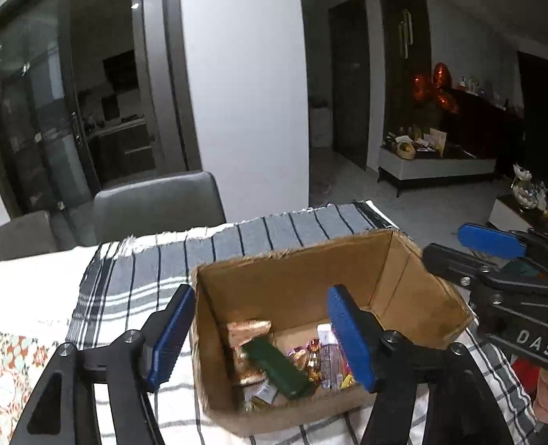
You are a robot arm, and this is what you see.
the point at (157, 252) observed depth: 49 centimeters.
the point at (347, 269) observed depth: 27 centimeters.
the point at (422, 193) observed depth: 218 centimeters.
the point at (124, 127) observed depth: 254 centimeters.
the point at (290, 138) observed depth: 126 centimeters.
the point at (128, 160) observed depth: 279 centimeters.
